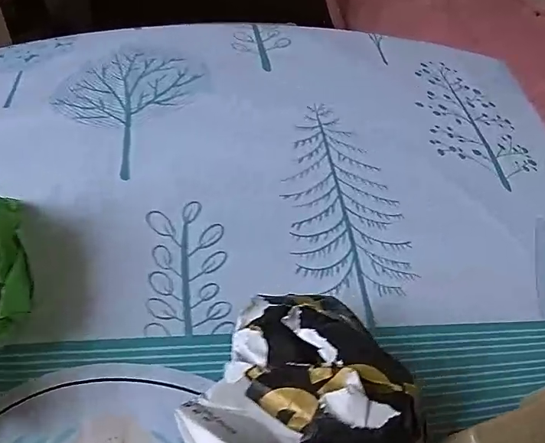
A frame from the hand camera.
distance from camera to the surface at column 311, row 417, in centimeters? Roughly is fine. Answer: 13 cm.
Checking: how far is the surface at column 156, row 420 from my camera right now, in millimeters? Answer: 168 mm.
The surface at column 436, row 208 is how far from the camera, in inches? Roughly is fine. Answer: 10 in.
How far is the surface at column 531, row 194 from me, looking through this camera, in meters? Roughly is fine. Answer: 0.27 m.
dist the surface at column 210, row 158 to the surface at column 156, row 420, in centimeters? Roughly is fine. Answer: 14 cm.
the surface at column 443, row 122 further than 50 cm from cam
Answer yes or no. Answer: No.
